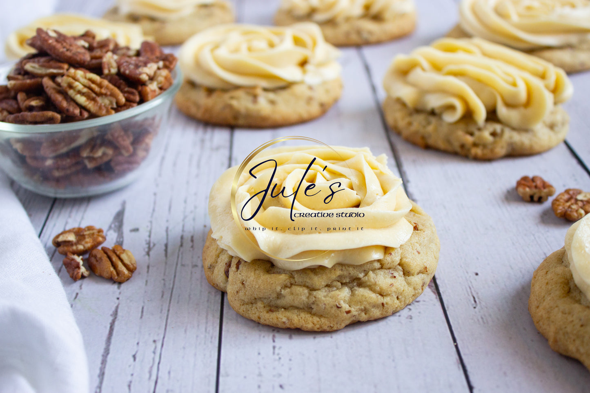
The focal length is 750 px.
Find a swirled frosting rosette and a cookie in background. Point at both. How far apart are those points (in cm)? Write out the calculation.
Swirled frosting rosette: pixel (311, 208), depth ≈ 27.6 cm
Cookie in background: pixel (477, 100), depth ≈ 36.3 cm
Offset in the image plane ≈ 9.6 cm
Depth offset = 36.3 − 27.6 = 8.7 cm
Total distance = √(offset in the image plane² + depth offset²) = √(9.6² + 8.7²) = 13.0 cm
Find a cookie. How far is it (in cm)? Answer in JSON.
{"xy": [327, 284], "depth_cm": 27.3}
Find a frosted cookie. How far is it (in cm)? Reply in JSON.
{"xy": [318, 240], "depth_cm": 26.3}
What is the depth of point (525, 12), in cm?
45.4
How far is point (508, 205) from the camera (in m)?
0.34
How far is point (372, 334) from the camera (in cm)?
27.3
